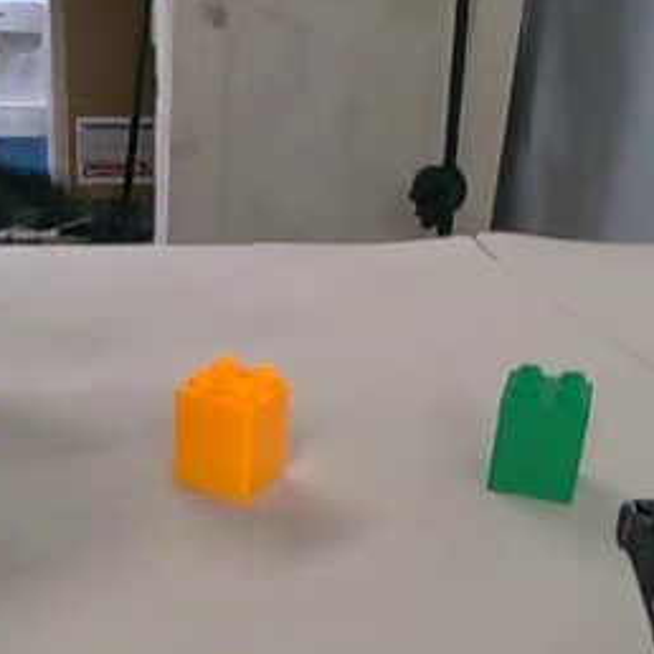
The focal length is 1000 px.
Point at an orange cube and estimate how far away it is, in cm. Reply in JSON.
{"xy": [229, 406], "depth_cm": 34.3}
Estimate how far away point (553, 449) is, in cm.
35.9
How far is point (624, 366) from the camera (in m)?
0.500
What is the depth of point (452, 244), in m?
0.726
